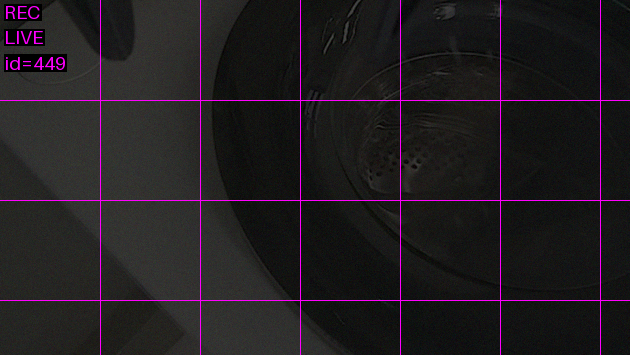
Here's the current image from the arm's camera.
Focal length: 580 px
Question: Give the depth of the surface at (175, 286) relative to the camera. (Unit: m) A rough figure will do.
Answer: Looks like 0.42 m.

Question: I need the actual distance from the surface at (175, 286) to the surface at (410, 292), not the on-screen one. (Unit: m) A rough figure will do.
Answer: Approximately 0.17 m.

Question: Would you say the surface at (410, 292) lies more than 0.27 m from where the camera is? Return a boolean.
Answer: true

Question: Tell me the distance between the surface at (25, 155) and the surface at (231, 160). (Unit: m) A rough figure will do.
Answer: Close to 0.20 m.

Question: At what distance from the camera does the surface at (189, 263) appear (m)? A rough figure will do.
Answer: I'd say 0.43 m.

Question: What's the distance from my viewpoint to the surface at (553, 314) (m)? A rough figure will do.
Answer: It's 0.40 m away.

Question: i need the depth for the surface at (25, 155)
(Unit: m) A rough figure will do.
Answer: I'd say 0.48 m.

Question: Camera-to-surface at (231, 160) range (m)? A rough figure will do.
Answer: I'd say 0.42 m.

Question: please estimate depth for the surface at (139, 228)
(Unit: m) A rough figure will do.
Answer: Roughly 0.44 m from the viewpoint.

